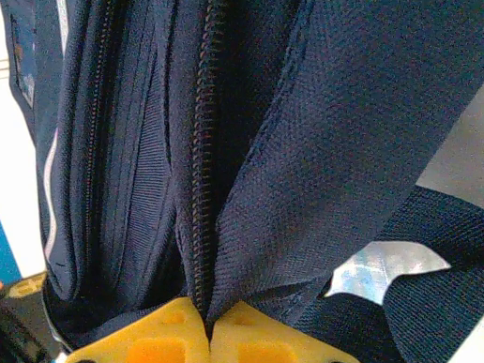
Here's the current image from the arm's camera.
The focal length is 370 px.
Looking at a see-through print of this image from the printed side, is the dark strap at (433, 282) to the left or right of the zipper track at (203, 149)?
Answer:
right
If I want to set a napkin beside the zipper track at (203, 149) on the side away from the dark strap at (433, 282), which side of the zipper track at (203, 149) is that in the image, left or right?
Answer:
left
